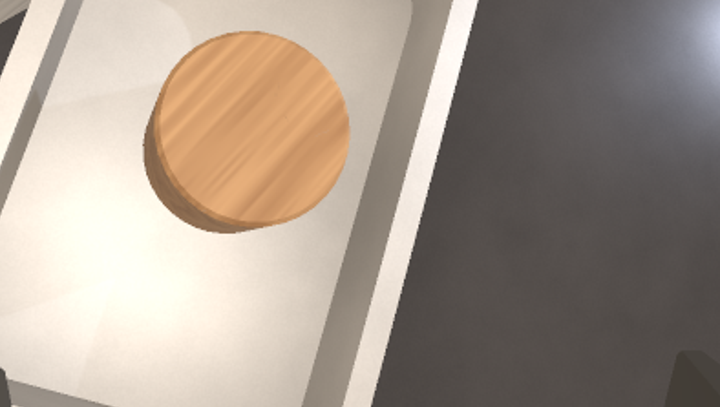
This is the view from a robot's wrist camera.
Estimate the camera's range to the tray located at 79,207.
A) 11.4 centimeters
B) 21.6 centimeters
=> B
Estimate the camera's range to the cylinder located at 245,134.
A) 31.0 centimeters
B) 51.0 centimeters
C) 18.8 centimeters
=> C
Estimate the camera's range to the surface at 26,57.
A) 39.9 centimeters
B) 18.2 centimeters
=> B
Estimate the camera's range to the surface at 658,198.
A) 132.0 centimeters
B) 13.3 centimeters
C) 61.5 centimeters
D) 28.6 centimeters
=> D
